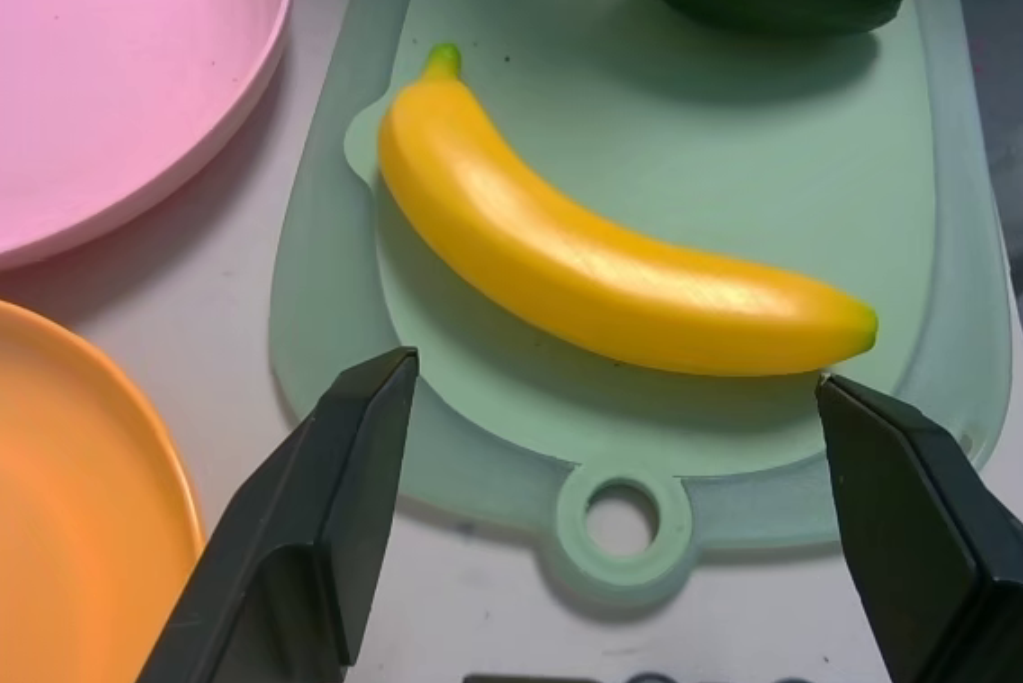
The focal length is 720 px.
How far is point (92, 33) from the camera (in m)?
0.25
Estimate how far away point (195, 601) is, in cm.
7.1
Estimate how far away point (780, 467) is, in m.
0.19
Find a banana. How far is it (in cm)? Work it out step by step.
Position in the image: (613, 264)
Edge pixels: (383, 119), (793, 374)
Size in the image = √((793 − 383)² + (374 − 119)²) = 483 px
Actual size ≈ 13.5 cm
Depth = focal length × actual size / size in the image = 720 × 13.5 / 483 = 20.1 cm
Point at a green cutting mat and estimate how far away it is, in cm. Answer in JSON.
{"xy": [921, 184], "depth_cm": 22.6}
